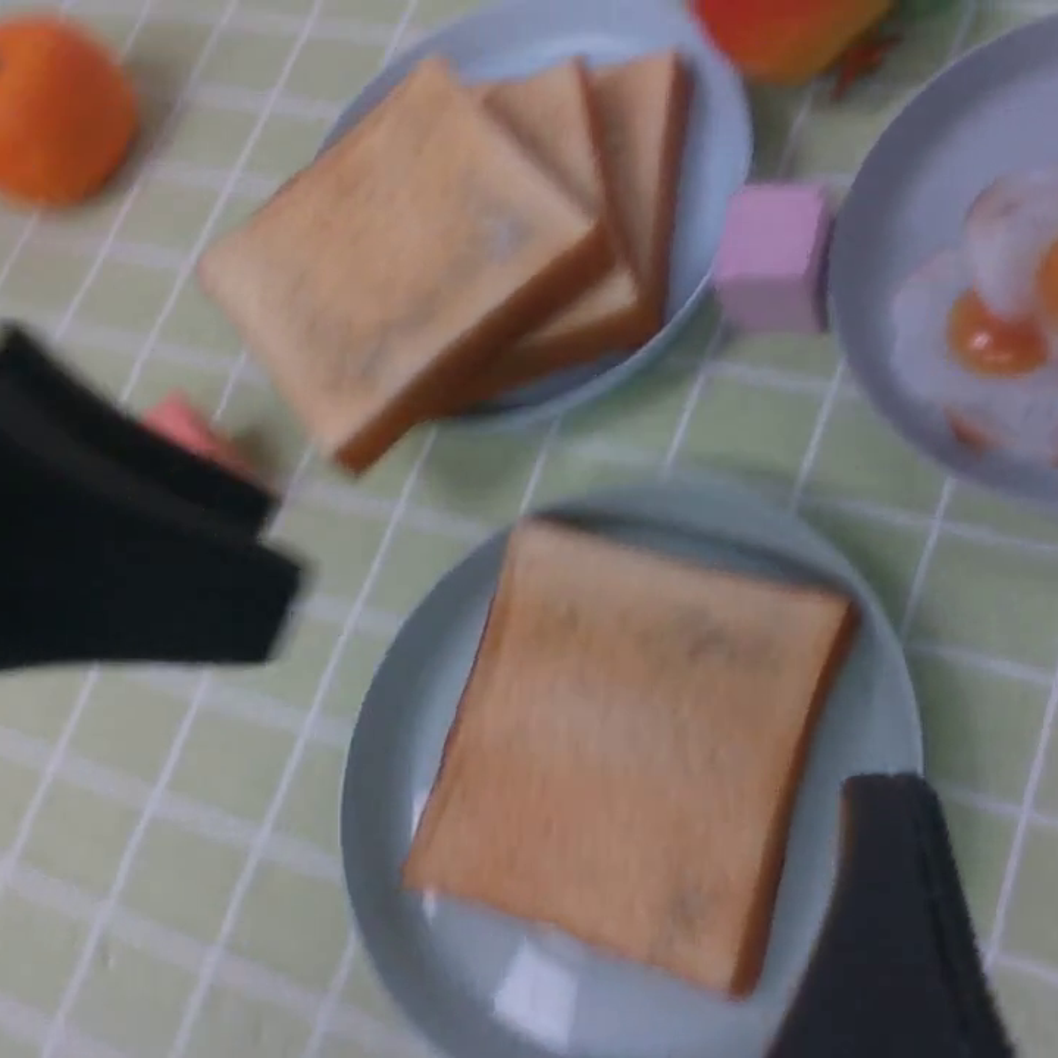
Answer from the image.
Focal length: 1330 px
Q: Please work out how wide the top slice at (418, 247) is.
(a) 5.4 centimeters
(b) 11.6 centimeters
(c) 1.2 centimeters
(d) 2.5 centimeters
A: b
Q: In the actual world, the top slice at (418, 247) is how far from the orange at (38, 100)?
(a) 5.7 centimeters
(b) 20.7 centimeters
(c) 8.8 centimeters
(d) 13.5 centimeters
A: b
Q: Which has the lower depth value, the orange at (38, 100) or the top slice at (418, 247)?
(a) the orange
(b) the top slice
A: b
